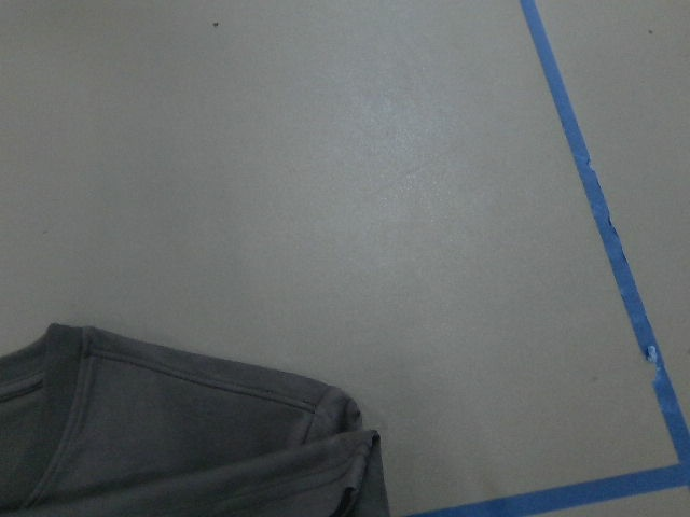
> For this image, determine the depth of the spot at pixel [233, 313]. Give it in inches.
around 10.9in
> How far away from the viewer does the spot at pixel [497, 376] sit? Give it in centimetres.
around 26.5cm
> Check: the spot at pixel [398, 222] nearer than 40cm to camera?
yes
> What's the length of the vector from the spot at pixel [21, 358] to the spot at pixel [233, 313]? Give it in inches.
around 4.6in
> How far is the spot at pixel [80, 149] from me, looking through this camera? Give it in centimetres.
around 31.3cm
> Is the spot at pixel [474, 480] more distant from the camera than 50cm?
no
